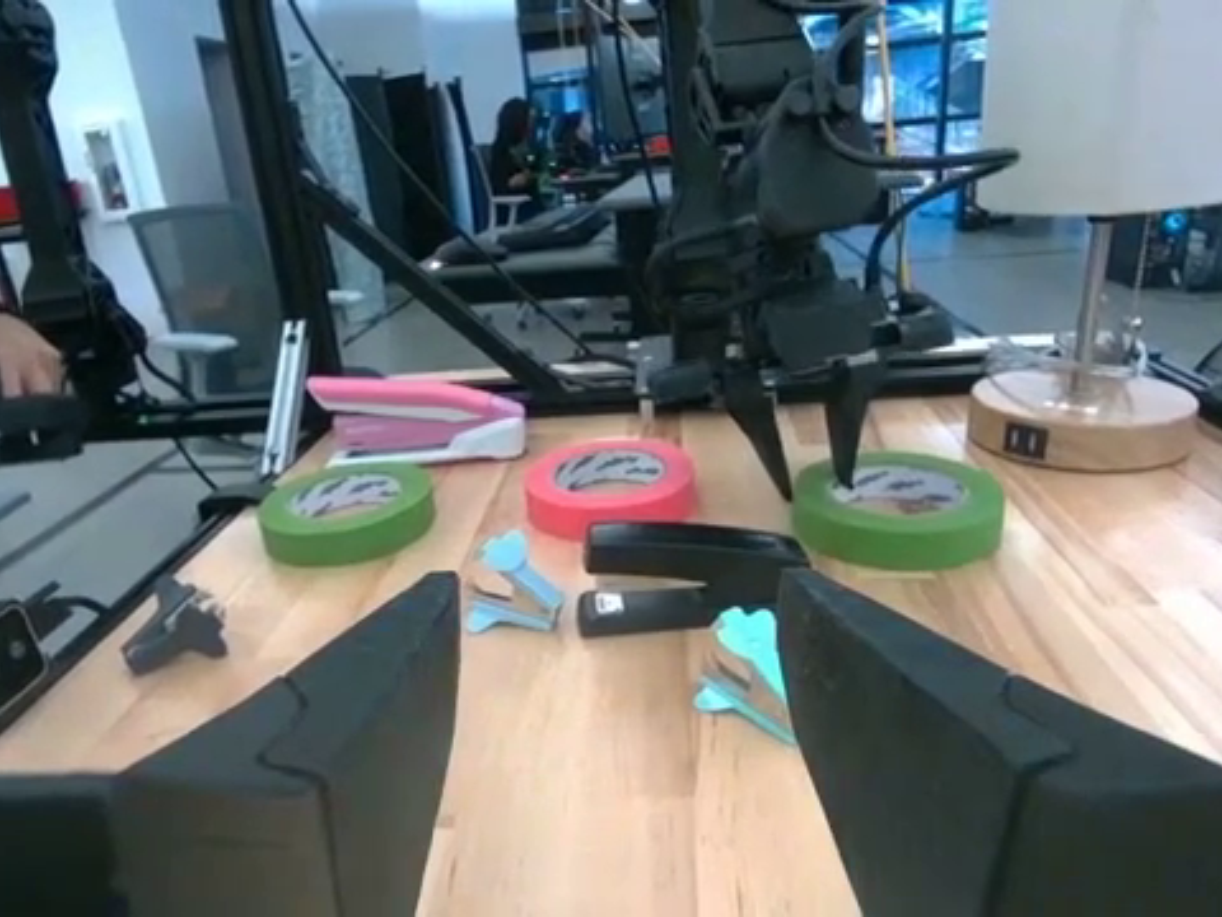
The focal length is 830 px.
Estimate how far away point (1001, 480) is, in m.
0.552
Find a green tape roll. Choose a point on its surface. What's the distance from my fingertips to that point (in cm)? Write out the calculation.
Where the fingertips would meet: pixel (628, 604), depth ~ 10.9 cm
Green tape roll: pixel (920, 513), depth ~ 46.9 cm
Forward = object depth - fingertip depth = 46.9 - 10.9 = 36.0 cm
Right of the fingertips ~ 20.1 cm
Down from the fingertips ~ 1.0 cm
Total distance = sqrt(forward**2 + right**2 + down**2) = sqrt(36.0**2 + 20.1**2 + 1.0**2) = 41.2 cm
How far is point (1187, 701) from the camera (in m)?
0.341
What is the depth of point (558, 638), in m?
0.432
